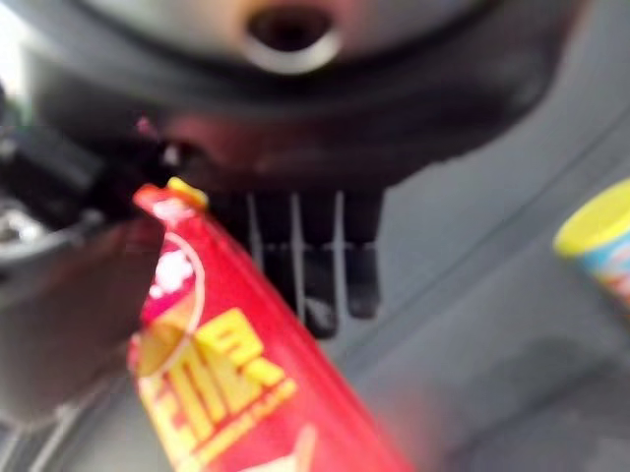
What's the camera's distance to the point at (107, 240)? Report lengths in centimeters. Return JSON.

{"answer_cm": 5.9}

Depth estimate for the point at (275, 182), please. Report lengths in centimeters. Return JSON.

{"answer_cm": 7.2}

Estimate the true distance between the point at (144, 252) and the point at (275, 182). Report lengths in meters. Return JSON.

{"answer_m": 0.034}

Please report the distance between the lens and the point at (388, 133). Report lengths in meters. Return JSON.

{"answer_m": 0.063}

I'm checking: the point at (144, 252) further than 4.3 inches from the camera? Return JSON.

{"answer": false}

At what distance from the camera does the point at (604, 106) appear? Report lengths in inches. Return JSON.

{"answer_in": 12.2}

